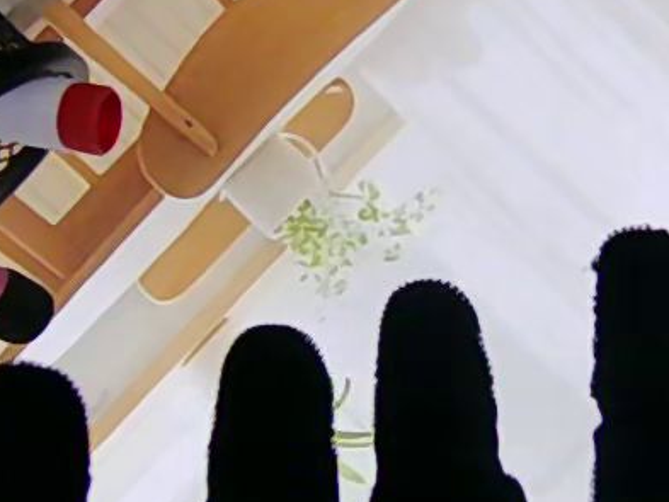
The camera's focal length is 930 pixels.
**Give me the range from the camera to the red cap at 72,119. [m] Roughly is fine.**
0.19m

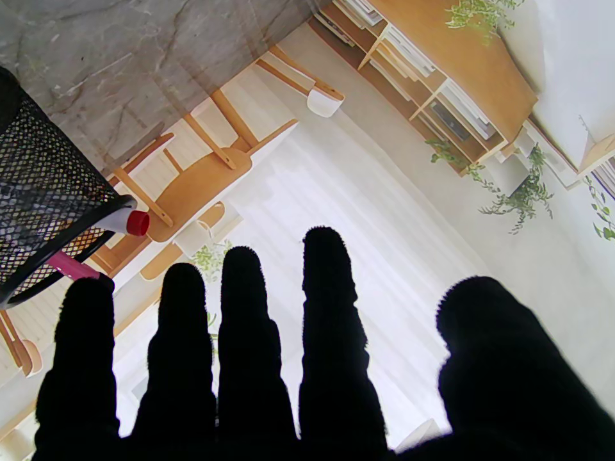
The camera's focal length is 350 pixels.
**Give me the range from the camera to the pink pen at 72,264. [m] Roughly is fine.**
0.20m

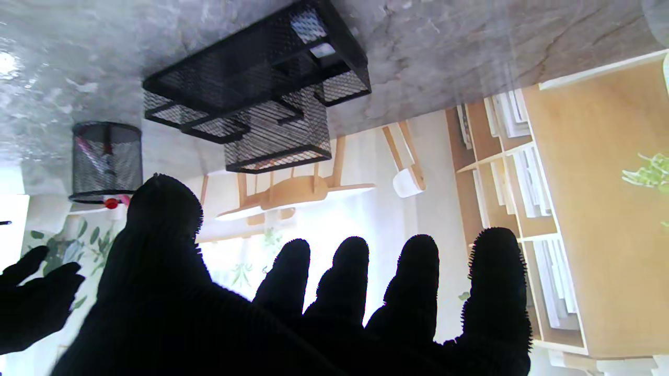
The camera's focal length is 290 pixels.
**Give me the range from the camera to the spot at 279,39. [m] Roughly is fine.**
0.23m

